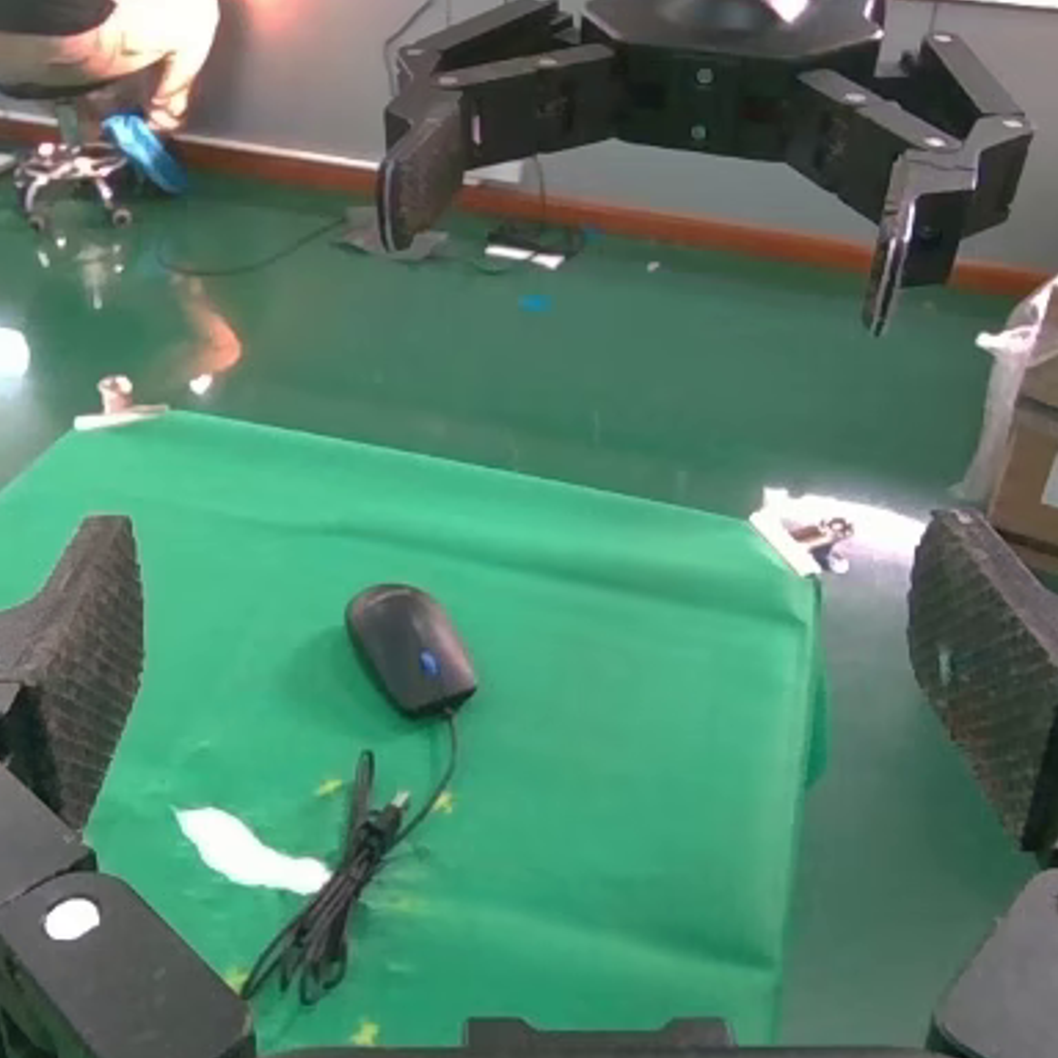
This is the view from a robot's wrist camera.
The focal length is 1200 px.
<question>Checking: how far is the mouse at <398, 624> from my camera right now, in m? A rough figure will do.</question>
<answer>About 0.74 m.</answer>
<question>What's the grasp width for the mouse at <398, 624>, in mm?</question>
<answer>60 mm wide.</answer>
